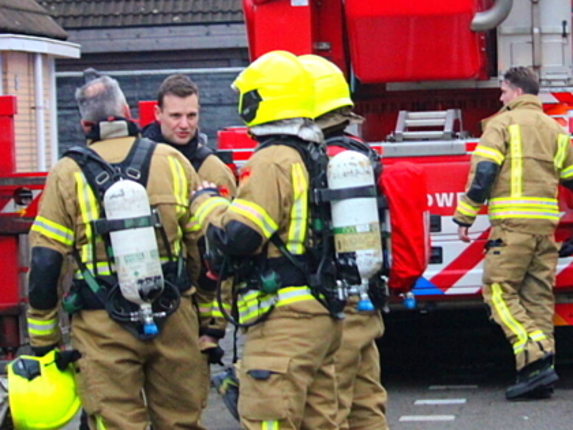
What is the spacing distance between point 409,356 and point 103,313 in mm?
6239

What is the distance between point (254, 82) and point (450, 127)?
15.8 feet

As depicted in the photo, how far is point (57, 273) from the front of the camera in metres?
6.40

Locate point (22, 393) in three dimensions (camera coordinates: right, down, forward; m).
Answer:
(-0.98, 0.67, 6.44)

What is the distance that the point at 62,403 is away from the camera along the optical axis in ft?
21.3

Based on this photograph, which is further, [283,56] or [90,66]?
[90,66]

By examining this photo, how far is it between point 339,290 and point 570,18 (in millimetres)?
5195

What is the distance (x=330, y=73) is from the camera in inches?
254

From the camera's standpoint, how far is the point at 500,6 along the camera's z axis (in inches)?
406

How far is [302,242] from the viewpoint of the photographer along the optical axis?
6142mm

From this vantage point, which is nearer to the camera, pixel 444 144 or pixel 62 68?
pixel 444 144

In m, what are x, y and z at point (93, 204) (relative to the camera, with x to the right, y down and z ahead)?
(-0.73, -0.04, 6.45)

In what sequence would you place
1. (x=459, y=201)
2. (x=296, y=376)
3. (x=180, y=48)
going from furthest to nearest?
(x=180, y=48), (x=459, y=201), (x=296, y=376)

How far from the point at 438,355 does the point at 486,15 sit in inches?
124

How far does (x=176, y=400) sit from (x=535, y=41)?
4.95m

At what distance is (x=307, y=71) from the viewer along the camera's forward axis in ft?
20.8

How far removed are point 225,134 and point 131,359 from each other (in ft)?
15.0

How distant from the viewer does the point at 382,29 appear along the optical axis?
403 inches

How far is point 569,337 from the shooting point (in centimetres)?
1192

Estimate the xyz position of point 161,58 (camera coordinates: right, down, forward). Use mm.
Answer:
(-1704, -2147, 23130)

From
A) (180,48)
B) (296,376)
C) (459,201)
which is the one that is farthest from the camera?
(180,48)

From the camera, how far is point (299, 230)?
6141 millimetres

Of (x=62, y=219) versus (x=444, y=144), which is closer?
(x=62, y=219)
